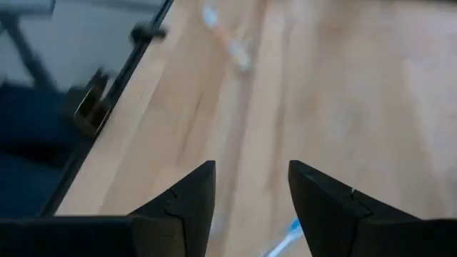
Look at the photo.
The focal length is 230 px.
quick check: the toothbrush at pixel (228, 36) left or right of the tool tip Left, I think.
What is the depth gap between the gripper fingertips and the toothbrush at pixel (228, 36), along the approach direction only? Roughly 0.340 m.
